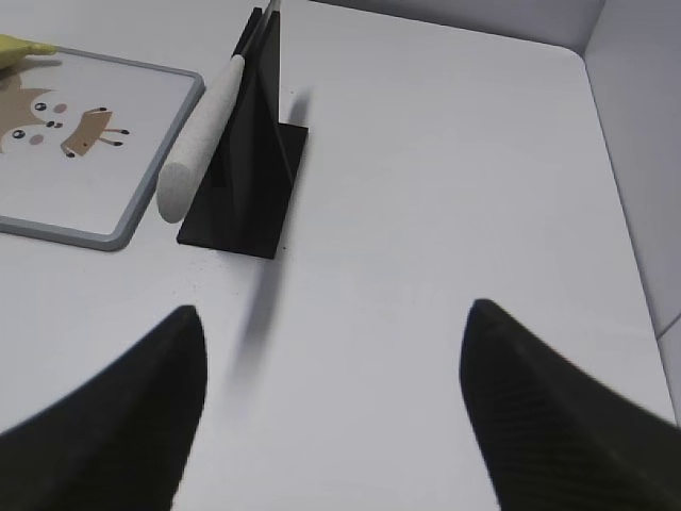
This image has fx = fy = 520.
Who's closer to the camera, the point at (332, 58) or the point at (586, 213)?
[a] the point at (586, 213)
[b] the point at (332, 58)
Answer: a
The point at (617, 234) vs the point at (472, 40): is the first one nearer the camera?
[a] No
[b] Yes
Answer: b
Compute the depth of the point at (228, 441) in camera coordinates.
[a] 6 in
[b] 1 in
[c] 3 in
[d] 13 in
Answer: d
